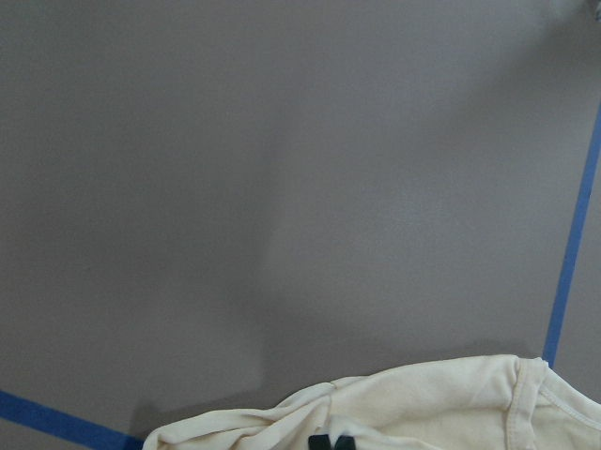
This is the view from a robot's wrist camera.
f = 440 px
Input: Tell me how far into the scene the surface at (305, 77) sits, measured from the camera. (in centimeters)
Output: 25.2 cm
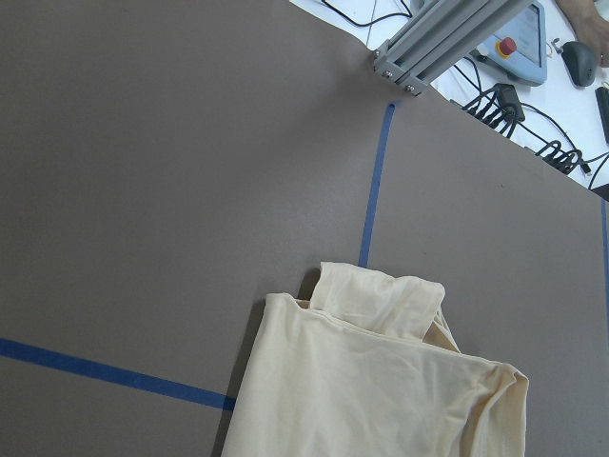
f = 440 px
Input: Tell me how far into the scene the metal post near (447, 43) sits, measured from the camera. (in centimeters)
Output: 45.6 cm
